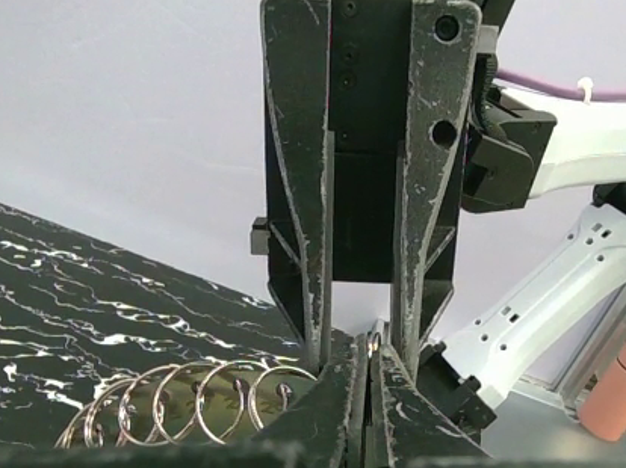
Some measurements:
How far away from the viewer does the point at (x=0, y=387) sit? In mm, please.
522 mm

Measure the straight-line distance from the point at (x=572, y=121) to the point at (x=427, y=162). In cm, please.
21.9 cm

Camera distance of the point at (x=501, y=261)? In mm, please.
789 mm

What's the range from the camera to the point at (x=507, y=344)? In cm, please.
47.6 cm

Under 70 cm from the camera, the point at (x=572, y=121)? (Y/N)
Y

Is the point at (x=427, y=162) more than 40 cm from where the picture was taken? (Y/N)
N

